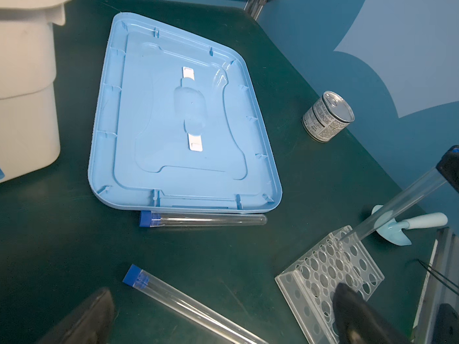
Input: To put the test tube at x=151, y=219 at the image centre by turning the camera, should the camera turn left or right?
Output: left
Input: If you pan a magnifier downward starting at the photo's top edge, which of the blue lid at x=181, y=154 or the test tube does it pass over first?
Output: the blue lid
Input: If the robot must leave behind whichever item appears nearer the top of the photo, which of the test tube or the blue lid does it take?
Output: the test tube
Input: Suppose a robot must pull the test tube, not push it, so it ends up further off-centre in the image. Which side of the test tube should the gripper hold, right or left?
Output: left
